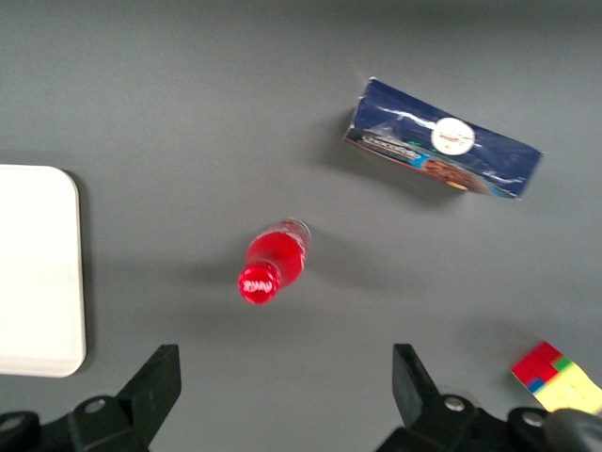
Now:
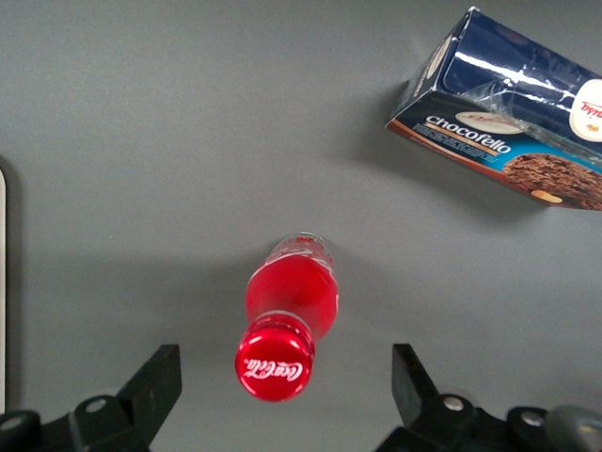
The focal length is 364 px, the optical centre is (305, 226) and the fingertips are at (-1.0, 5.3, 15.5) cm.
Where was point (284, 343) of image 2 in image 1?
[264, 274]
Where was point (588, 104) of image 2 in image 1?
[442, 133]
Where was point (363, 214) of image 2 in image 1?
[330, 203]
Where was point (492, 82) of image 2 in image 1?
[386, 122]
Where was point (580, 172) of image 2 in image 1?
[461, 171]
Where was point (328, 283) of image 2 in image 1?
[297, 249]
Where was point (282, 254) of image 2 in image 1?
[268, 231]
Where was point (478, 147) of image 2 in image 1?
[400, 154]
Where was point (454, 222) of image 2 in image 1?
[396, 206]
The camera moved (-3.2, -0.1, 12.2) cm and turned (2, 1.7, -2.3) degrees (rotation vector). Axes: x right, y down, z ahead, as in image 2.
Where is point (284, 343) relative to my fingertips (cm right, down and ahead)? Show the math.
Same point in image 1: (264, 274)
Lens distortion: small
With the camera's turn undone = (264, 274) rotated by (-2, -1.7, 2.3) degrees = (251, 285)
Parallax in y = 285 - 343 = -58 px
Pixels from centre = 285 - 226 = 59 px
Depth = (focal length * move down - pixels from centre * move ahead) / parallax = (364 * (-0.1) - 59 * 12.2) / (-58) = (-36.4 - 719.8) / (-58) = -756.2 / (-58) = 13.0 cm
Right of the camera = (x - centre x) * depth / focal length = (284 - 305) * 13.0 / 364 = -0.8 cm
Down from the camera = (y - centre y) * depth / focal length = (343 - 226) * 13.0 / 364 = 4.2 cm
From the fingertips = (right, down, depth) - fingertips = (-0.8, 4.2, 13.0) - (-1.0, 5.3, 15.5) = (0.2, -1.1, -2.5) cm
Between the fingers? maybe
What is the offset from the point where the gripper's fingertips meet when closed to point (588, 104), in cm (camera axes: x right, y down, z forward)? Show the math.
Same point in image 1: (442, 133)
Lens distortion: small
With the camera's turn undone = (442, 133) rotated by (-2, -1.7, 2.3) degrees = (432, 153)
Parallax in x = 432 - 588 = -156 px
Pixels from centre = 432 - 305 = 127 px
Depth = (focal length * move right - pixels from centre * move ahead) / parallax = (364 * (-3.2) - 127 * 12.2) / (-156) = (-1164.8 - 1549.4) / (-156) = -2714.2 / (-156) = 17.4 cm
Right of the camera: about 13.7 cm
Down from the camera: about -5.9 cm
From the fingertips = (right, down, depth) - fingertips = (13.7, -5.9, 17.4) - (-1.0, 5.3, 15.5) = (14.7, -11.2, 1.9) cm
Between the fingers? no
